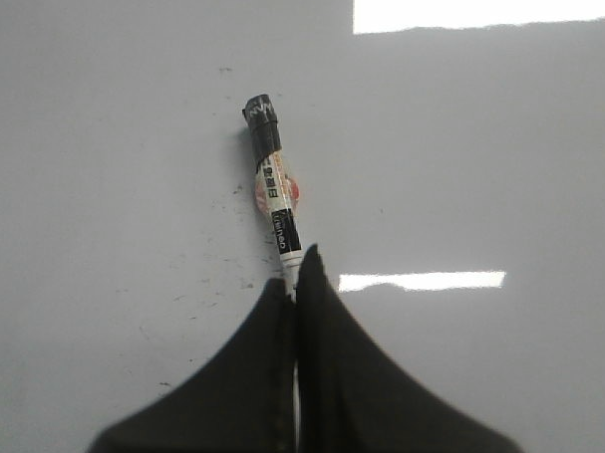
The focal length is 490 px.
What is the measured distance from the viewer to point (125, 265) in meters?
0.337

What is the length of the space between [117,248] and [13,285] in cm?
7.2

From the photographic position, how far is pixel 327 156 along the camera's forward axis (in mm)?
347

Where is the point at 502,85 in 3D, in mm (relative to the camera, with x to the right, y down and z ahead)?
(145, -102, 352)

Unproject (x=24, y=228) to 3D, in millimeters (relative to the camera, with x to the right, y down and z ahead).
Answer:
(-193, 1, 342)

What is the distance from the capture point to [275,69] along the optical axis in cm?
35.8

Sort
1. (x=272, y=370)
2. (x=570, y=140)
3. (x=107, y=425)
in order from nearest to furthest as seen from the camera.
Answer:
(x=272, y=370), (x=107, y=425), (x=570, y=140)

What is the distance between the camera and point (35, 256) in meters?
0.339

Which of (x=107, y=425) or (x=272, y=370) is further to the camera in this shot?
(x=107, y=425)

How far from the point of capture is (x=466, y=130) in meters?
0.347

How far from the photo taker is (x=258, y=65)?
35.8 centimetres

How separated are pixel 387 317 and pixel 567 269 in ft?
0.407

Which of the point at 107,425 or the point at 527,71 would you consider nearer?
the point at 107,425

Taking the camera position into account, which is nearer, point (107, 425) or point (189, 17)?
point (107, 425)

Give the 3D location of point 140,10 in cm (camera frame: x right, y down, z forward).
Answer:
(-12.4, -16.5, 36.7)

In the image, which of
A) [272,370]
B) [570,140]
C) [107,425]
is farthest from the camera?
[570,140]

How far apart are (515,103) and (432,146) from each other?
0.069m

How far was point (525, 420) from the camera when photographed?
1.034ft

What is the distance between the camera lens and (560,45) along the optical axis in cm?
35.5

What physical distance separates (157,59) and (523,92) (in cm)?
26.9

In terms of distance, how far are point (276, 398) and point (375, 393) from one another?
14mm

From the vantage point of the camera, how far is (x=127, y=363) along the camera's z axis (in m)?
0.325

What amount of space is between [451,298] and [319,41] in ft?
0.680
